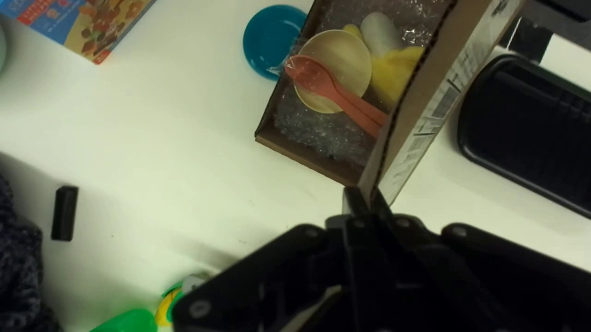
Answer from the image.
Q: distance camera the spot at pixel 518,32
Measure in centimeters. A rough figure will do.
A: ~45 centimetres
Q: What's the straight distance from the spot at pixel 108,80 over to the spot at pixel 134,125, in centimeters? A rough figure will do.
A: ~7 centimetres
Q: Estimate, in the real 3D scene, the distance from the spot at pixel 578,237 to the spot at pixel 194,74. Measure in centimeters. A rough figure will do.
A: ~56 centimetres
Q: Checking: how far is the spot at pixel 578,237 from my camera right now, in centimeters? A rough figure will do.
A: ~46 centimetres
Q: Estimate the real-world distance between the spot at pixel 518,32 and the spot at pixel 503,126. Measure in centimeters. A rough figure will do.
A: ~13 centimetres
Q: Say whether the spot at pixel 503,126 is located less than 30 centimetres from the camera that shot this.
A: No
Q: Depth reading at the spot at pixel 108,80, in centimeters? A rough figure will do.
A: ~44 centimetres
